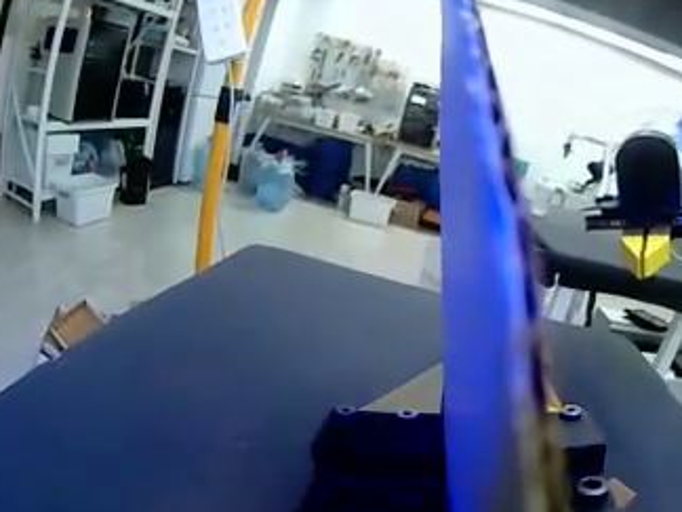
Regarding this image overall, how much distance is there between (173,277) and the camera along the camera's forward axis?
227.5cm

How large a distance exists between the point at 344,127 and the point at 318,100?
1.950 feet

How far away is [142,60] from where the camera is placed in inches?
126.95

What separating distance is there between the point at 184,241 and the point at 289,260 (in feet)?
7.321

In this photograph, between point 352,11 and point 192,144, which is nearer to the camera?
point 192,144

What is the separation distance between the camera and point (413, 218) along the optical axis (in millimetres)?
4221

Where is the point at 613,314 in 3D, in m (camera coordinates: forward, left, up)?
(1.963, -1.370, -0.340)

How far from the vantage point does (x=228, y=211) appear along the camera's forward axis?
3572 mm

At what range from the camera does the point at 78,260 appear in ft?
6.968

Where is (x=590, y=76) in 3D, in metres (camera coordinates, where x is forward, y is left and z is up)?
(4.030, -2.674, 1.972)

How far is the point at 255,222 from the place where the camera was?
11.433 feet

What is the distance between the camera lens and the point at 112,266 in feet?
7.157

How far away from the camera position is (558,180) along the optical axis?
4281 mm

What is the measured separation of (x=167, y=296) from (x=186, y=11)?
370.8 cm

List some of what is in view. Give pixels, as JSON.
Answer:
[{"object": "panel", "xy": [478, 197]}]

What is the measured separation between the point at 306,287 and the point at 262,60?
428.1 centimetres

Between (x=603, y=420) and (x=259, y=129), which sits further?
(x=259, y=129)

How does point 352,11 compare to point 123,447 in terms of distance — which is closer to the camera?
point 123,447
